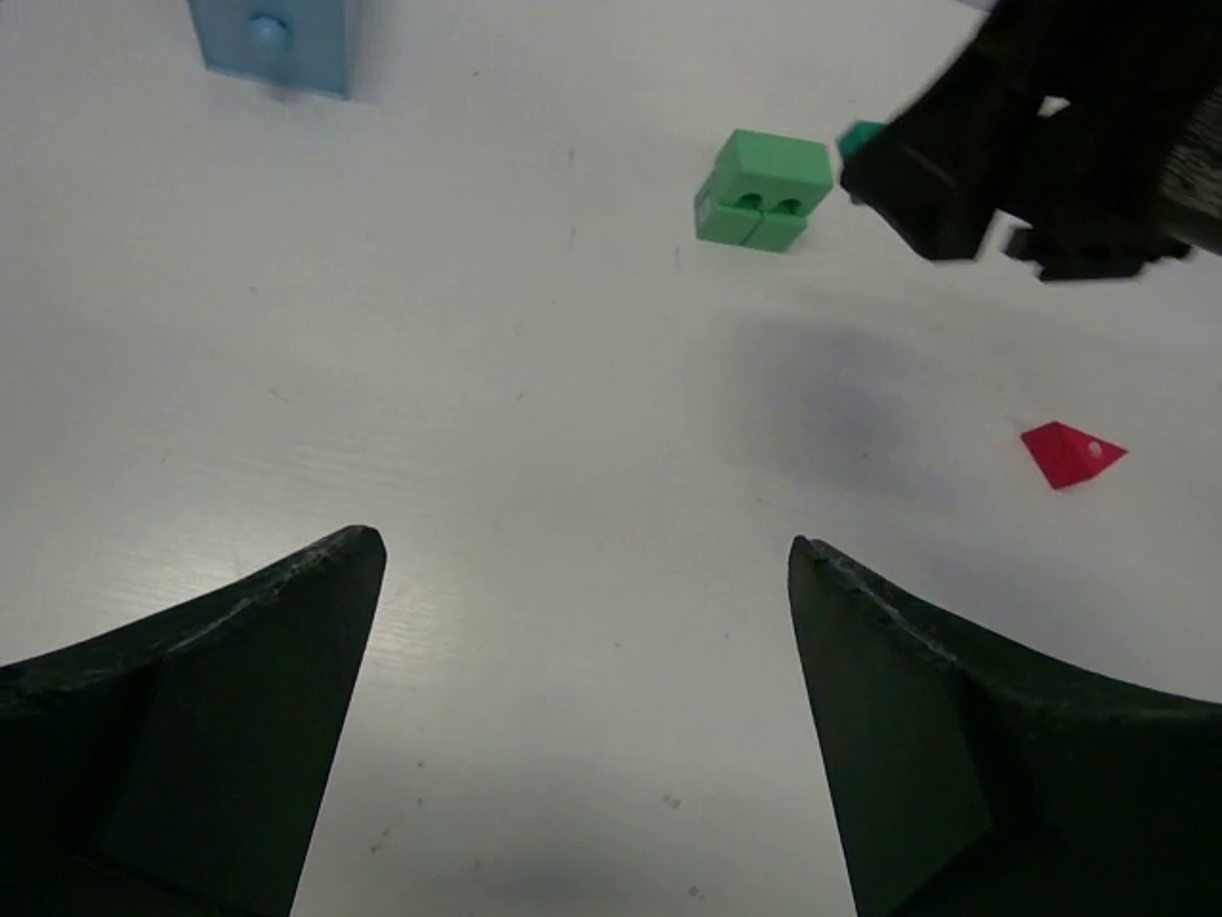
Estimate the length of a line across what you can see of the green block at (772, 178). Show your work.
Real size ≈ 4.2 cm
Edge pixels: (767, 213), (780, 136)
Size in pixels = √((780 − 767)² + (213 − 136)²) = 78 px
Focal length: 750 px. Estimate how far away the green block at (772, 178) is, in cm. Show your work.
Distance from the camera = focal length × real size ÷ size in pixels = 750 × 4.2 ÷ 78 = 40.4 cm
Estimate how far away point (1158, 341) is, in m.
0.553
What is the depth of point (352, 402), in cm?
36.6
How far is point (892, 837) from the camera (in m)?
0.094
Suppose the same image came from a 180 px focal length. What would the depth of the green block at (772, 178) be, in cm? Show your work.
Distance from the camera = focal length × real size ÷ size in pixels = 180 × 4.2 ÷ 78 = 9.7 cm
